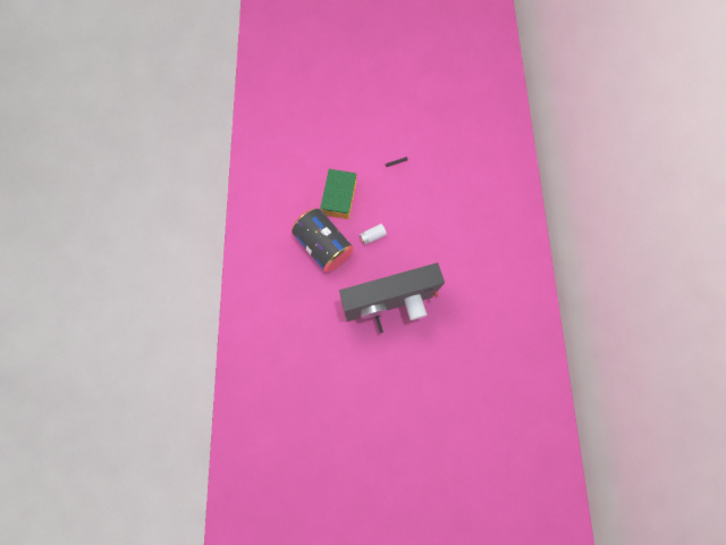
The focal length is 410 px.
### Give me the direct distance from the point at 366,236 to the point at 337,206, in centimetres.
8.6

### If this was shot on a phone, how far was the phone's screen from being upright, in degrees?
75

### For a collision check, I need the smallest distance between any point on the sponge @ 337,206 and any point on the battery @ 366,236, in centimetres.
4.4

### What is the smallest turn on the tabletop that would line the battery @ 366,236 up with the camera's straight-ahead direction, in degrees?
60

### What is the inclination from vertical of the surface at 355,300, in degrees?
89

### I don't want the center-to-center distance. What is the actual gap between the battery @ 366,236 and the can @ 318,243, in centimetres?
2.9

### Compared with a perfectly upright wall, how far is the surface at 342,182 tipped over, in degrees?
90

